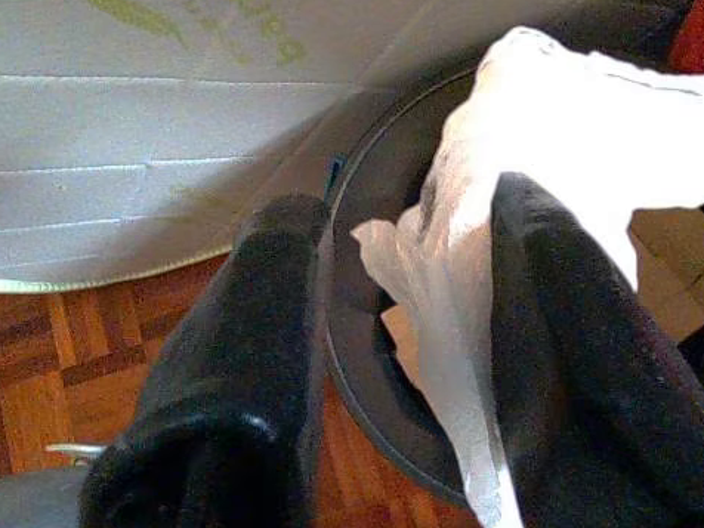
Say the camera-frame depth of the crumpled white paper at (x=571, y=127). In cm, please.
12.0 centimeters
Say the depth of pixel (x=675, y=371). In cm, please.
5.9 centimeters
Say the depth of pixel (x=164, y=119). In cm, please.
32.1 centimeters
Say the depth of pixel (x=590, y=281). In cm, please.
6.5 centimeters
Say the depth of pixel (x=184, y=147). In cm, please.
36.3 centimeters
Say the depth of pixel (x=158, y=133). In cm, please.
33.6 centimeters
